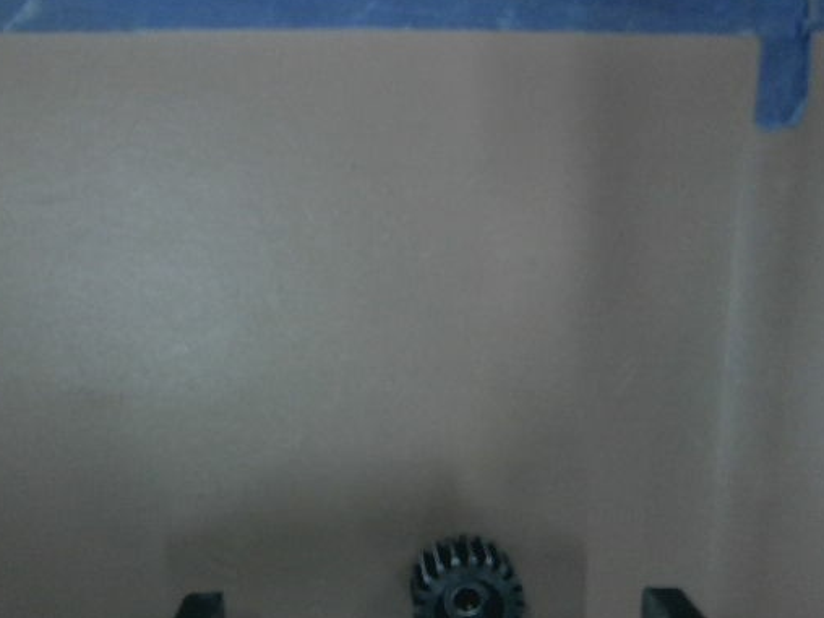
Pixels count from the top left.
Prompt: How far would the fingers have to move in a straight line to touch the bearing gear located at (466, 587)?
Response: Close to 1.3 cm.

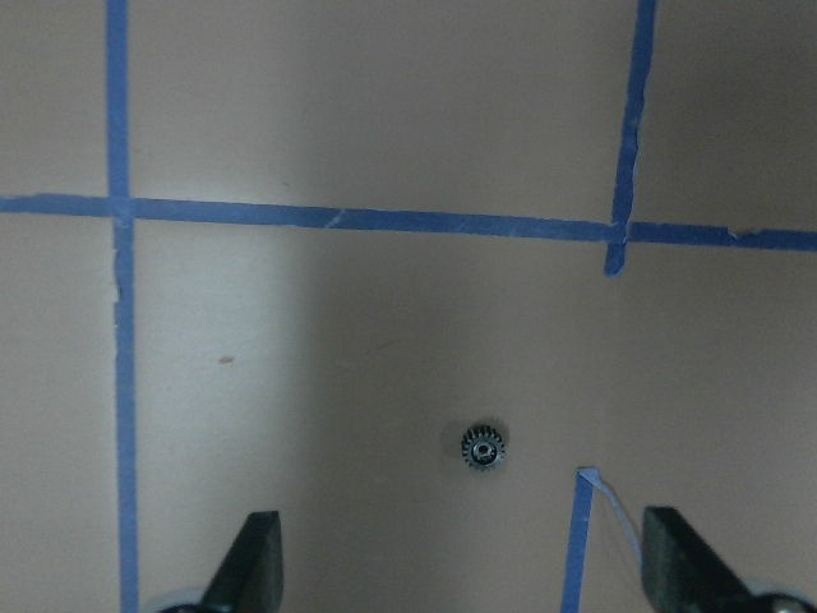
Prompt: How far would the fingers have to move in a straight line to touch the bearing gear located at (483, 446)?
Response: Close to 15.3 cm.

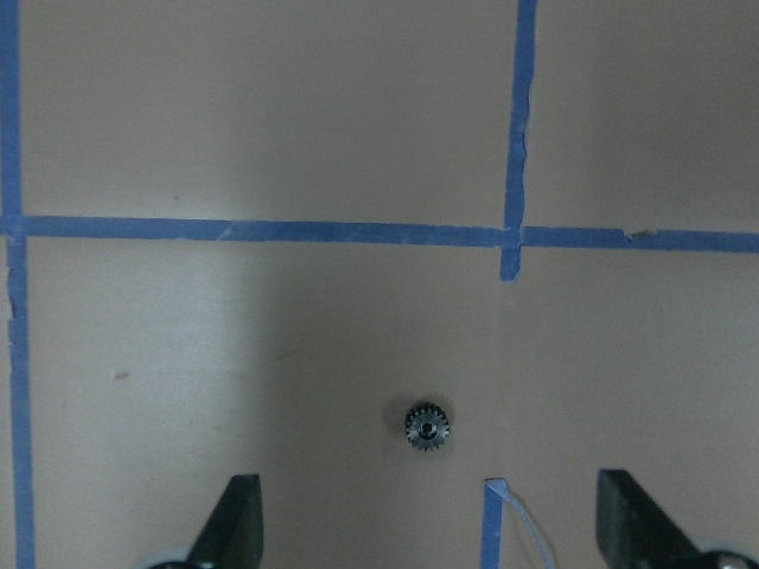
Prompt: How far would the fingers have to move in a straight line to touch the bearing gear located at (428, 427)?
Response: Close to 11.4 cm.

